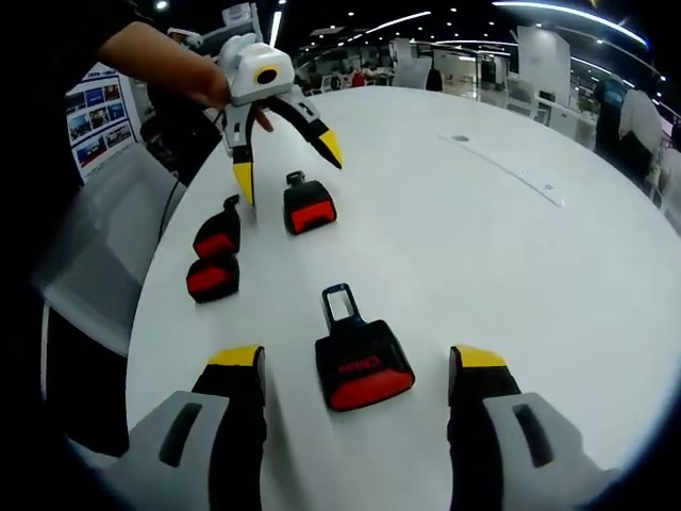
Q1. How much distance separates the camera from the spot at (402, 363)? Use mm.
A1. Approx. 107 mm

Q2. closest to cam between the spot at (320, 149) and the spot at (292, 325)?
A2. The spot at (292, 325)

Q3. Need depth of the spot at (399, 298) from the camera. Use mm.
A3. Approx. 165 mm

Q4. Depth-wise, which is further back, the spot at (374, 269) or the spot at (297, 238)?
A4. The spot at (297, 238)

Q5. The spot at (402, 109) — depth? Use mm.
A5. Approx. 639 mm

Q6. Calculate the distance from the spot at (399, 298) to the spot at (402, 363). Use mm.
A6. Approx. 64 mm

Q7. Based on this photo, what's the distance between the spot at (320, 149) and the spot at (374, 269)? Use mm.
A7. Approx. 161 mm

